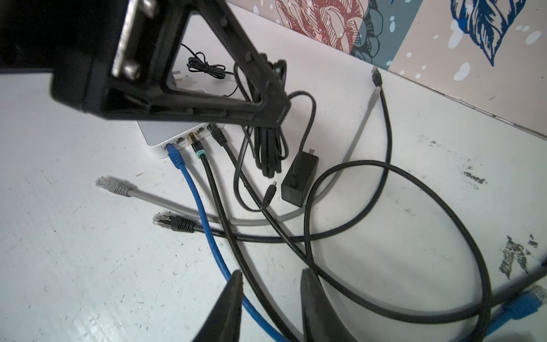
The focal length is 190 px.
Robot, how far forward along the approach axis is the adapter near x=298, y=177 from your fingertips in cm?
12.3
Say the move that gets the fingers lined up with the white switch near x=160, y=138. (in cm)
left by 13.9, then up by 0.9
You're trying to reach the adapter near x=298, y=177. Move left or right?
right
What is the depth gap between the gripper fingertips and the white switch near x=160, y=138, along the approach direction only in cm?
17.2
